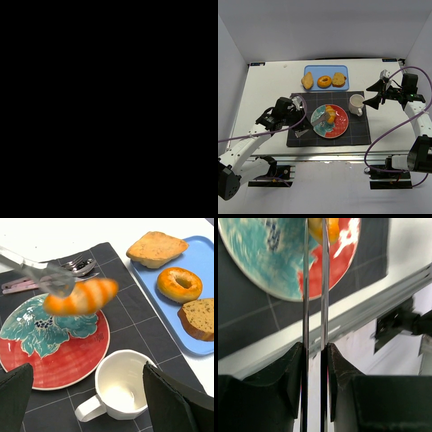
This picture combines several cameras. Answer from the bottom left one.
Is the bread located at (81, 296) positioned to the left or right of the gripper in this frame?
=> left
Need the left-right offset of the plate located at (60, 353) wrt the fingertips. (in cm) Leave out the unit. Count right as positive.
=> -6.4
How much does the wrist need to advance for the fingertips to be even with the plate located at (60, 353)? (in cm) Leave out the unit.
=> 15.5
